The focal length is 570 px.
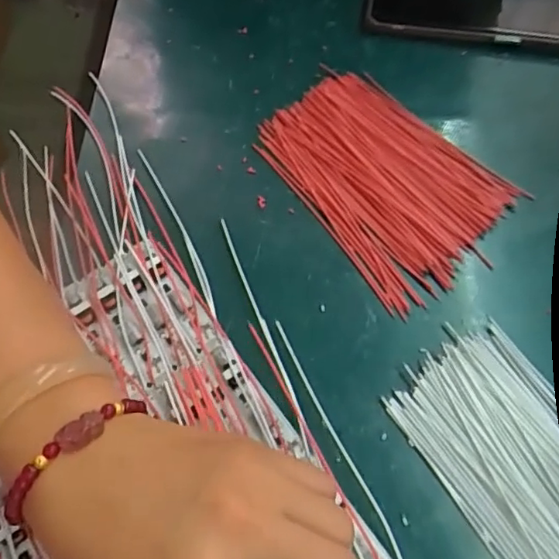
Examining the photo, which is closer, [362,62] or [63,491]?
[63,491]

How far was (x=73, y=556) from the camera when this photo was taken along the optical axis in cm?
20.2

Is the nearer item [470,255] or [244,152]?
[470,255]

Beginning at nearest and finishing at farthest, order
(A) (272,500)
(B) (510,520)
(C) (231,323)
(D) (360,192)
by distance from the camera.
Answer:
1. (A) (272,500)
2. (B) (510,520)
3. (C) (231,323)
4. (D) (360,192)

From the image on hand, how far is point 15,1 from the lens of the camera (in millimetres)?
1487

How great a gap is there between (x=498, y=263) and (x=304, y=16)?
23.4cm

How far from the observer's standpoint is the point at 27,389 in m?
0.220

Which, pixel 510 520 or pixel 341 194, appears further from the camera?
pixel 341 194

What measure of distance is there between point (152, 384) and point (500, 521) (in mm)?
177

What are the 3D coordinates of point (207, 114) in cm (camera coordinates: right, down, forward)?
(-4.9, -11.0, 37.9)

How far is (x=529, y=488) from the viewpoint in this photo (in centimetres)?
25.9

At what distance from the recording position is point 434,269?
31.6 centimetres

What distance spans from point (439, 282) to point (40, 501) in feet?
0.725

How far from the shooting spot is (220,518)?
0.182 metres

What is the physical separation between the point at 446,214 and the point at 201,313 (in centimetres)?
15.2

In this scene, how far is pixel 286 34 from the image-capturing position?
1.341 ft

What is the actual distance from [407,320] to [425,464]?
0.248ft

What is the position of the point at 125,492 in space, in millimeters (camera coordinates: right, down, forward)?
(-54, 74, 196)

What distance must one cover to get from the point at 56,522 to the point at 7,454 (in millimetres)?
37

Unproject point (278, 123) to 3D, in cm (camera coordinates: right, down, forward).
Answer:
(-0.1, -10.1, 36.6)

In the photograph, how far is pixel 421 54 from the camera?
0.398 metres

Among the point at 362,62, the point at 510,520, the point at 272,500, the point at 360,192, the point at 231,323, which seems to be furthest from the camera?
the point at 362,62

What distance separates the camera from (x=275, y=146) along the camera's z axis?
359 mm
